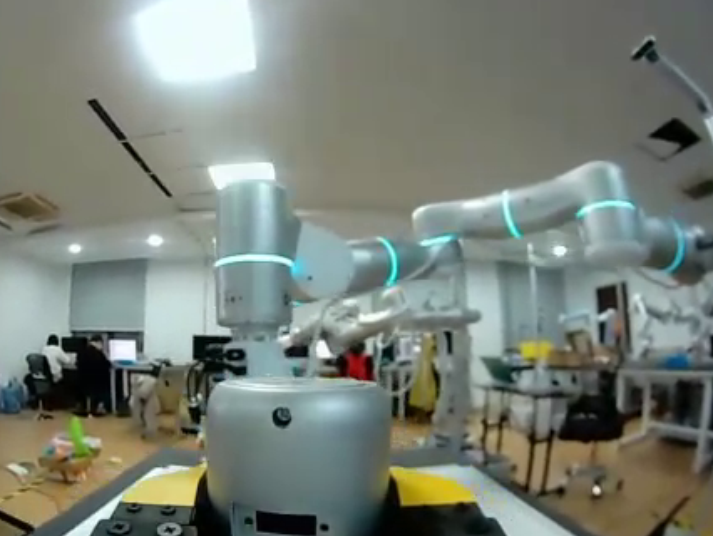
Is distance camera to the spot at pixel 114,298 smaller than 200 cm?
No
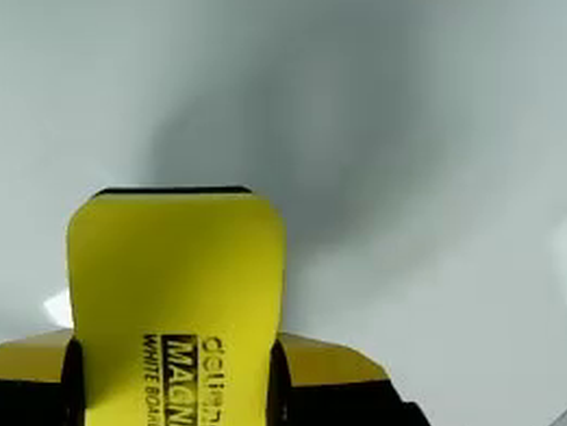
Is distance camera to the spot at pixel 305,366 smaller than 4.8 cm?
No
